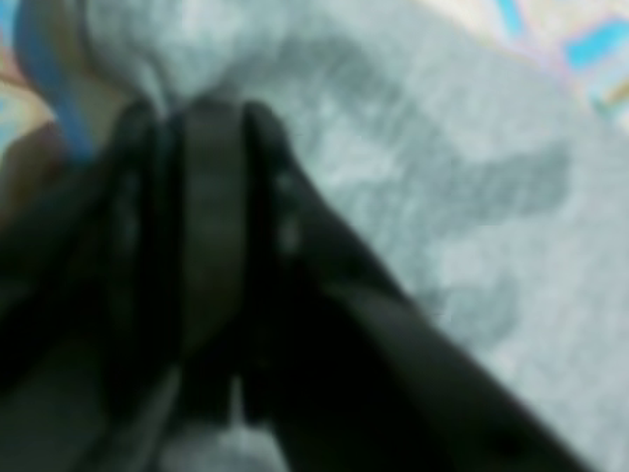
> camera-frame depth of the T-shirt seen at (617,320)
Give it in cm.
about 17 cm
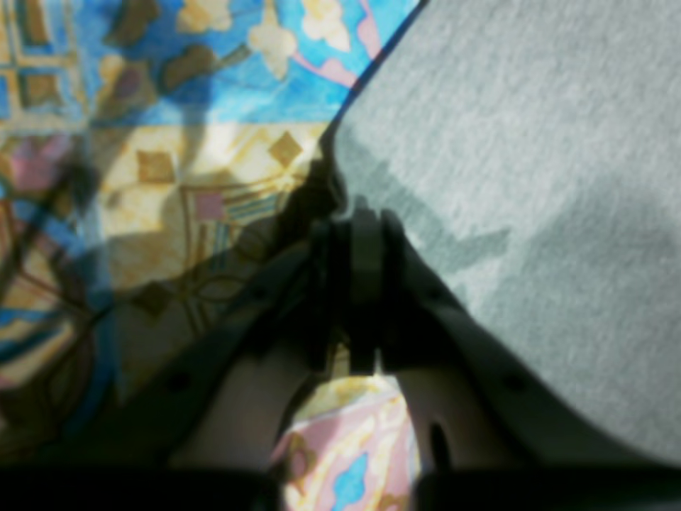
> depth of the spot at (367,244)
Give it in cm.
about 10 cm
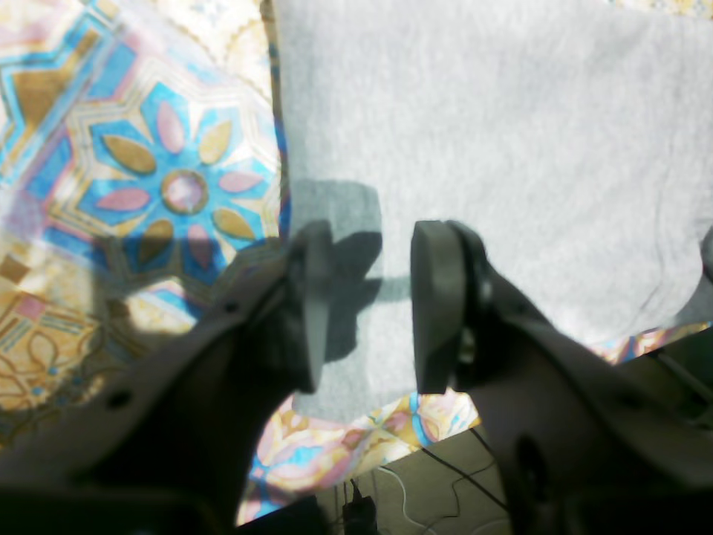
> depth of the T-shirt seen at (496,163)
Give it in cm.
about 19 cm
